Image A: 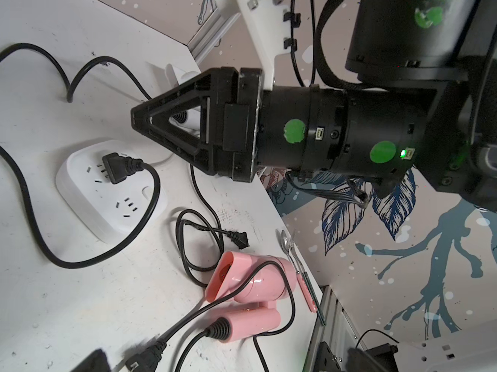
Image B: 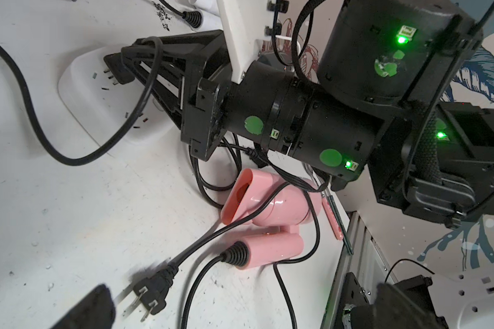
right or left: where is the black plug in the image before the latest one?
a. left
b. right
a. left
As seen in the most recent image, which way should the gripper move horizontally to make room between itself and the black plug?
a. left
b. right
b. right
